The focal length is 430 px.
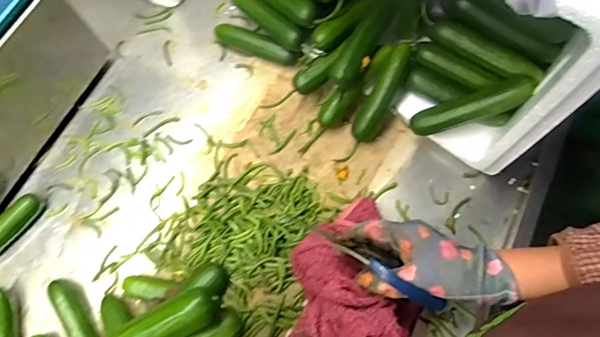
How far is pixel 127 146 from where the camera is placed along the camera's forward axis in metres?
0.565

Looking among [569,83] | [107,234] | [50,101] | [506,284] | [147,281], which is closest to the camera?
[569,83]

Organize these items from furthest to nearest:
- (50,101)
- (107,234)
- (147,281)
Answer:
1. (50,101)
2. (107,234)
3. (147,281)

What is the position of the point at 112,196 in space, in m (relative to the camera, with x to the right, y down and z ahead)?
(-0.235, 0.035, 0.544)

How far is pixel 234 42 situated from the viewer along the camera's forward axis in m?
0.585

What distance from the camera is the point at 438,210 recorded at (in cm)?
51.2

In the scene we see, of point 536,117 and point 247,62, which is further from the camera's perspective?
point 247,62

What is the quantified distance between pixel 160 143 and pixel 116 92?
9.9 centimetres

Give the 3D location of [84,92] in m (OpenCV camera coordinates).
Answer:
(-0.293, -0.105, 0.585)

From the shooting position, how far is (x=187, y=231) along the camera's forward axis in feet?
1.711

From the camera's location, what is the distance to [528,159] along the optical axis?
0.507 meters

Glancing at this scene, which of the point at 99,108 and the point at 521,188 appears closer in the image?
the point at 521,188

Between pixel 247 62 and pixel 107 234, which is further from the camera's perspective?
pixel 247 62

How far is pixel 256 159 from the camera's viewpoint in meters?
0.549

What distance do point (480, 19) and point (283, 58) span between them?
24.4 centimetres

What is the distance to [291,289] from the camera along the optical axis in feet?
1.621

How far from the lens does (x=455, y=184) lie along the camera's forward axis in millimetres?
522

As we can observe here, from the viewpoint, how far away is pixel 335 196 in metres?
0.523

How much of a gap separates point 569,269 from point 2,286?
23.28 inches

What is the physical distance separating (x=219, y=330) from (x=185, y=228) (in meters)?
0.197

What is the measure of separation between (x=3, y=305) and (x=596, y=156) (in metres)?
1.250

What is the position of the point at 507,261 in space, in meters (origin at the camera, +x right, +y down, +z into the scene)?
(0.182, 0.081, 0.375)

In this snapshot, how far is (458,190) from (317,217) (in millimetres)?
174
